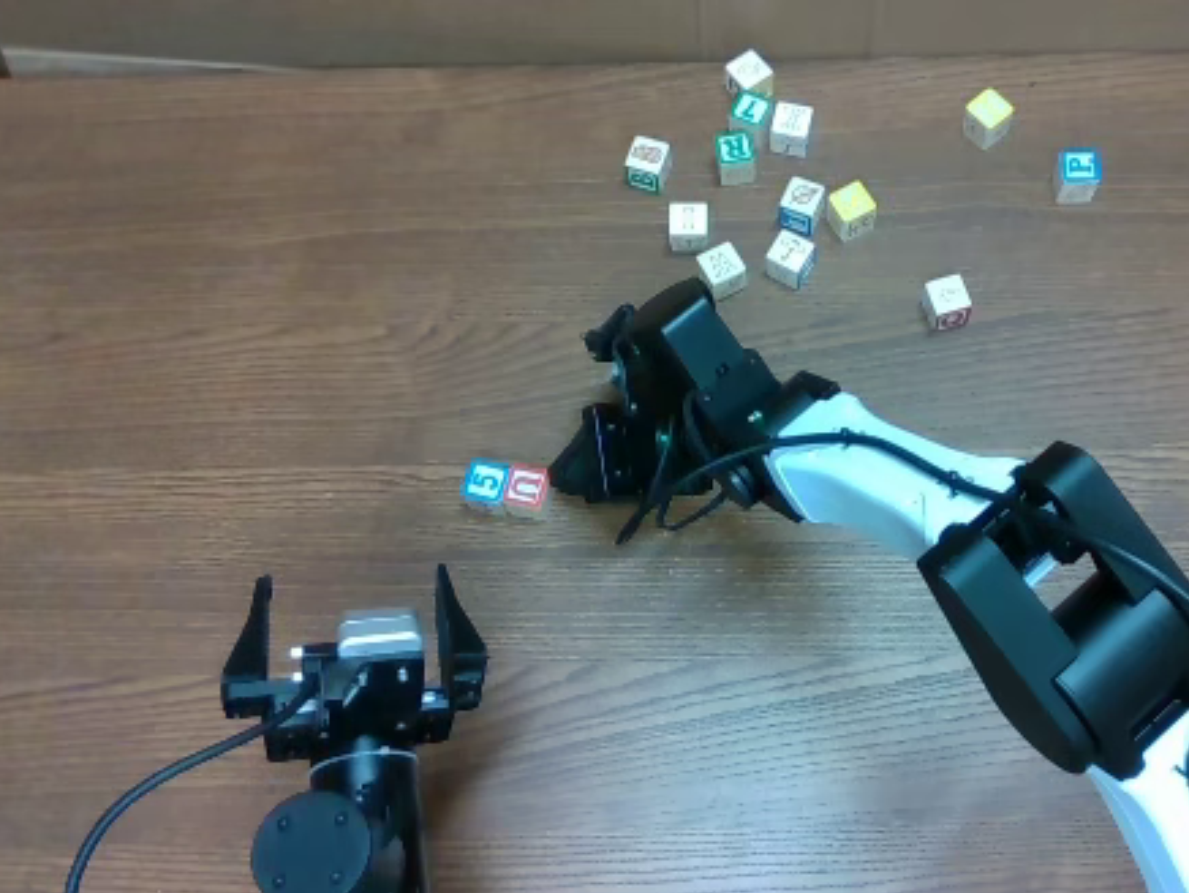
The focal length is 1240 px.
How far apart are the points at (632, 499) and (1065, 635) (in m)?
0.389
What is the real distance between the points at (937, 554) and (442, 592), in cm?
34.1
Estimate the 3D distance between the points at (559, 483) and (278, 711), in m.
0.300
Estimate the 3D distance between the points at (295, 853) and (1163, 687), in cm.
40.9
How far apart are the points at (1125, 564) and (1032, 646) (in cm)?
5.7
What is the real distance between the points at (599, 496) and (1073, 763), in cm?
38.9
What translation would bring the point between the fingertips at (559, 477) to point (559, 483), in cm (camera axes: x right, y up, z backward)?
0.1, -0.4, 0.8
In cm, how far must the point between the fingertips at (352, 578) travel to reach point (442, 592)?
5.6
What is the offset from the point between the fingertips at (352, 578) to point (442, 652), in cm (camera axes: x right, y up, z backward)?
5.2, -4.6, -1.0
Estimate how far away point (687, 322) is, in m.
0.745
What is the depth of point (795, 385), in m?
0.741
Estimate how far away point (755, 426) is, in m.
0.726
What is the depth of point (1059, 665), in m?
0.537
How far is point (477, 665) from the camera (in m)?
0.725
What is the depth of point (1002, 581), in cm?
53.5
